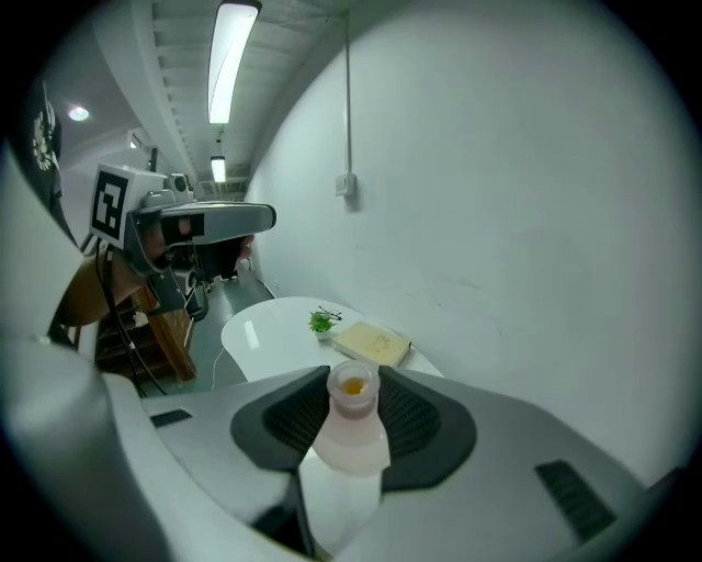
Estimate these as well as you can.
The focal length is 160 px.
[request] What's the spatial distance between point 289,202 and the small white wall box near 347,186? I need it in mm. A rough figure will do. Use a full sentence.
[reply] A straight line from point 289,202 to the small white wall box near 347,186 would be 761 mm long.
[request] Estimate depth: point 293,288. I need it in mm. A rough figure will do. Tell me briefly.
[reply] The camera sees point 293,288 at a depth of 1477 mm.
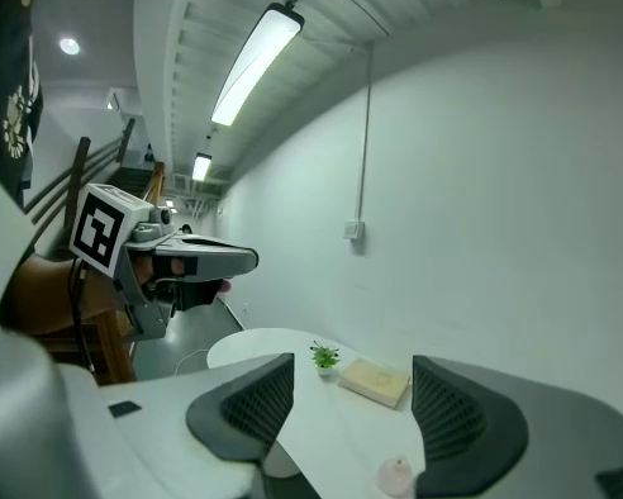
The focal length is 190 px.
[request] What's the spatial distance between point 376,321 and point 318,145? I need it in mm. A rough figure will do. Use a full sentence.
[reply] A straight line from point 376,321 to point 318,145 would be 1074 mm long.
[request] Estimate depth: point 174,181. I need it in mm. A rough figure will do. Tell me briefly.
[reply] The camera sees point 174,181 at a depth of 3243 mm.
